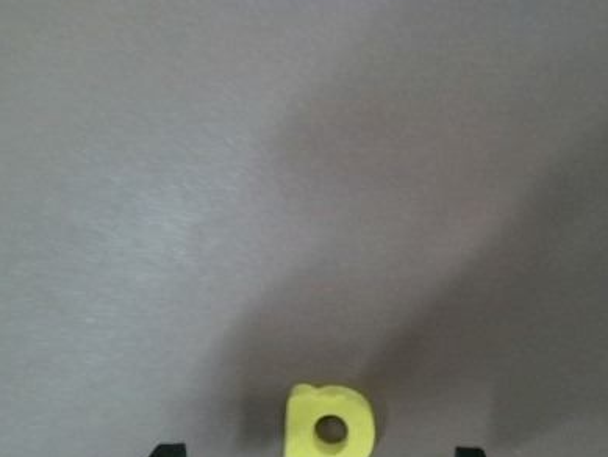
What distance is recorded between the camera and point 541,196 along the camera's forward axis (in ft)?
0.529

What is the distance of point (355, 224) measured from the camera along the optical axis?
0.554ft

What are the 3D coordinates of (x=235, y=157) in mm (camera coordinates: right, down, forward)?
(-19, -20, 171)

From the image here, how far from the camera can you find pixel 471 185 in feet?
0.536

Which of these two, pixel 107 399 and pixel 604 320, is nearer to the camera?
pixel 604 320

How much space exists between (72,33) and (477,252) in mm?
126

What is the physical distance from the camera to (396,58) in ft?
0.532

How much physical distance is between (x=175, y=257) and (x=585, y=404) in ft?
0.412

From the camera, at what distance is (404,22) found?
16.1cm

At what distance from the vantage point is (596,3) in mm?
154

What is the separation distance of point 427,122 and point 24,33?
0.113 m

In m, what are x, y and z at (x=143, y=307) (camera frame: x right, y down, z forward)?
(-0.046, 0.023, 0.180)

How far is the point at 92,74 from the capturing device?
17.3cm

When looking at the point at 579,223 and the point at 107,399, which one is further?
the point at 107,399

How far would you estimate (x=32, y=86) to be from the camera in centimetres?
17.6

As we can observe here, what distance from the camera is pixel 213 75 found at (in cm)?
16.9

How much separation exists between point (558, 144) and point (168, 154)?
0.352 ft

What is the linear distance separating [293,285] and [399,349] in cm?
3.6

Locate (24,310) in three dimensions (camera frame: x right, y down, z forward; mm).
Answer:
(-81, 24, 184)

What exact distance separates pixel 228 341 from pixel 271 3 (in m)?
0.094

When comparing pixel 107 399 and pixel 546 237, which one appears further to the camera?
pixel 107 399
